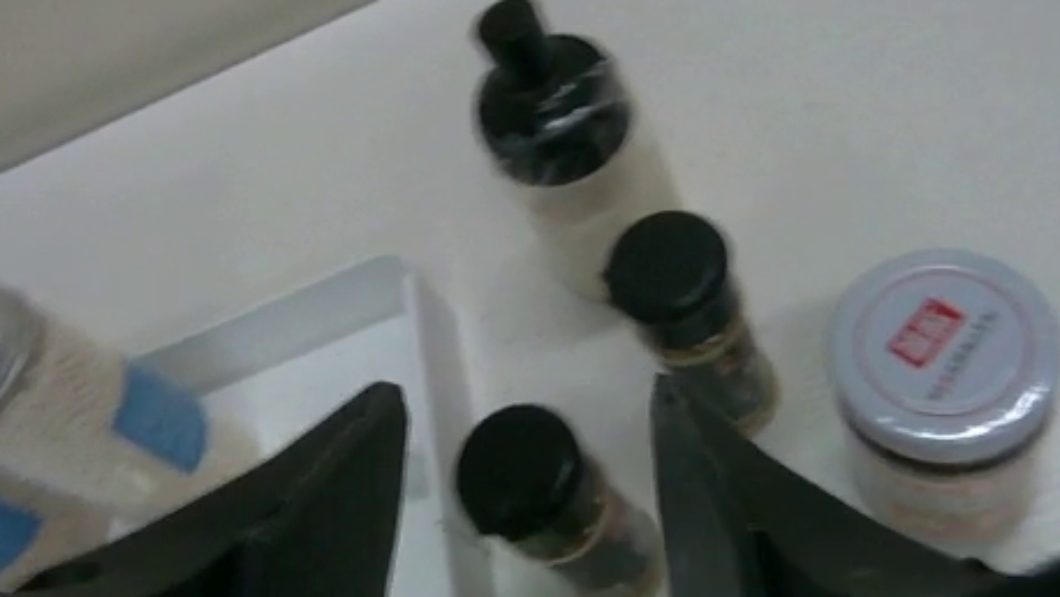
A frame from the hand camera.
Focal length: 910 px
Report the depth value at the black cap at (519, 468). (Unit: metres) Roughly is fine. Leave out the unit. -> 0.26
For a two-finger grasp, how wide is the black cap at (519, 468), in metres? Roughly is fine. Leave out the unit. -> 0.04
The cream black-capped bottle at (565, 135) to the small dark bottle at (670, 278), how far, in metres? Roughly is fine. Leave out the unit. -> 0.07
